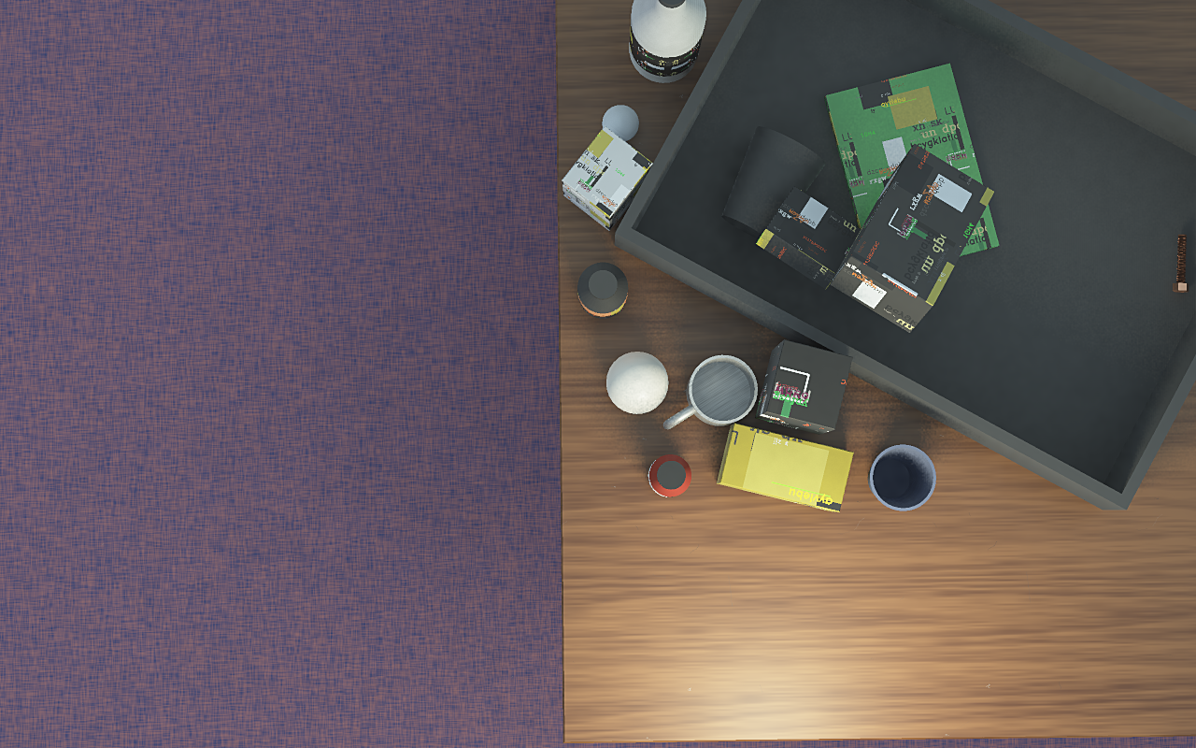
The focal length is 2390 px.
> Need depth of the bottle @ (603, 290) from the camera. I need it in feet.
8 ft
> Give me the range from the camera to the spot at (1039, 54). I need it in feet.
8 ft
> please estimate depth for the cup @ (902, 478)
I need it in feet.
8 ft
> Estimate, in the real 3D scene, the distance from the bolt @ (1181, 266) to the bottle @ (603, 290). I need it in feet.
2 ft
